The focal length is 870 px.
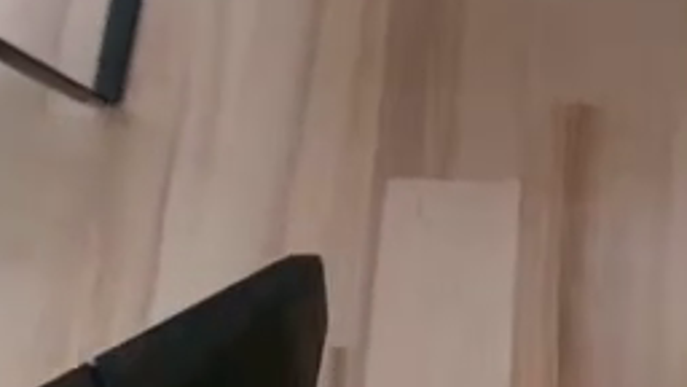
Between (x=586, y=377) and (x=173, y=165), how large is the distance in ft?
0.485

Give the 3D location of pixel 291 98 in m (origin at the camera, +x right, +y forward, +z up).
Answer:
(-0.016, 0.290, 0.031)

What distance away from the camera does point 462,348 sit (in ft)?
0.842

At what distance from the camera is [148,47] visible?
310mm

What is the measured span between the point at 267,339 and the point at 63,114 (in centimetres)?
24.1

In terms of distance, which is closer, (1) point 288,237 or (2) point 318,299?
(2) point 318,299

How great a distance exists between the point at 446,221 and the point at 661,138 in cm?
7.0

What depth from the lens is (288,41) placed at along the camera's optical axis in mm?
295

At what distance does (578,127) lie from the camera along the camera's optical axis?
259 mm

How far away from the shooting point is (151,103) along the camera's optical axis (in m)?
0.305

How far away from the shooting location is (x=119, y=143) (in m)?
0.305

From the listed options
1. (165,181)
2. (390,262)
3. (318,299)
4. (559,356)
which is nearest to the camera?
(318,299)

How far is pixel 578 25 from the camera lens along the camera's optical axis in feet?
0.872

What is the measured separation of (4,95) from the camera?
1.055 feet

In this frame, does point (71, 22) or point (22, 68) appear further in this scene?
point (71, 22)

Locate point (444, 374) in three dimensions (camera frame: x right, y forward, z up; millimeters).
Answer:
(30, 257, -53)

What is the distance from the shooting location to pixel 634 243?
0.247 metres

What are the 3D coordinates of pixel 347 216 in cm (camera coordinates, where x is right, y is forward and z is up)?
(0.2, 27.6, -0.7)

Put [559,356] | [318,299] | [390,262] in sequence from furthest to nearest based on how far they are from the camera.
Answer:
[390,262]
[559,356]
[318,299]

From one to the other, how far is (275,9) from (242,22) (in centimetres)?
1.2

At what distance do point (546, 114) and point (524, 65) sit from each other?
0.69 inches

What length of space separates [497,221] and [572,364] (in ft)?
0.156

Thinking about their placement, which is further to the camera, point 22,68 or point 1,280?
point 1,280
